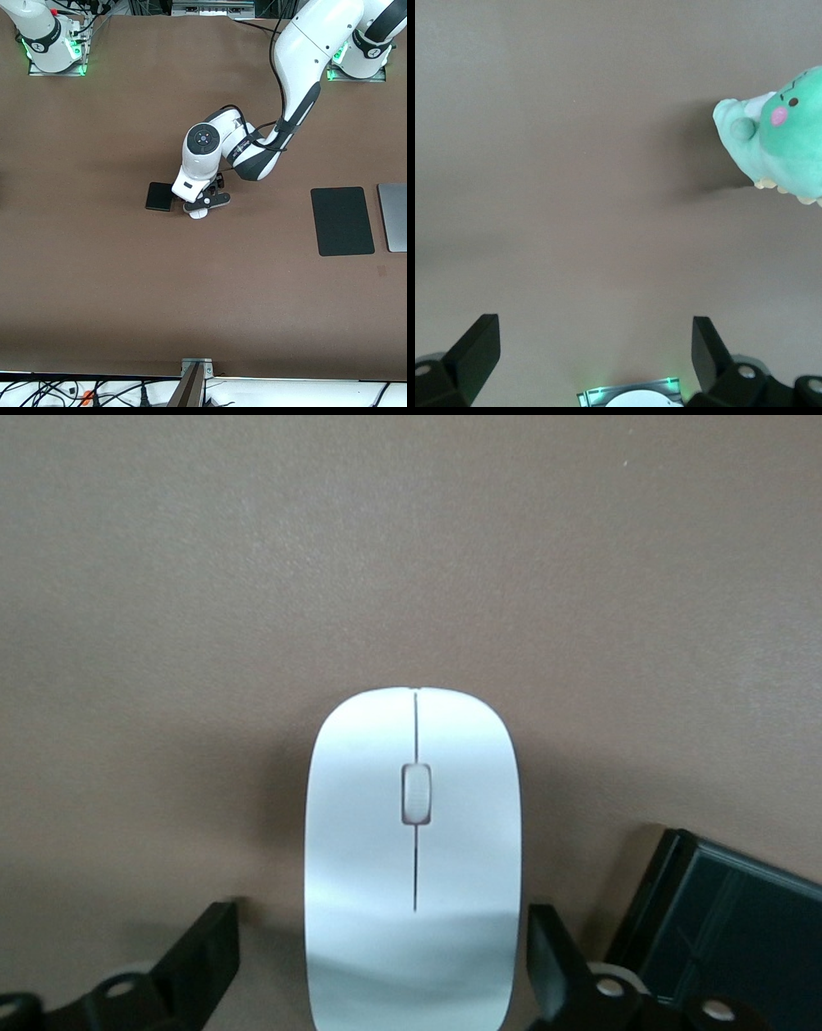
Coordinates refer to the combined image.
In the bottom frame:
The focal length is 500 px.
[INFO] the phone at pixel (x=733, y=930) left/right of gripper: right
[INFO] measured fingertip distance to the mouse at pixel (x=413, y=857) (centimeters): 4.6
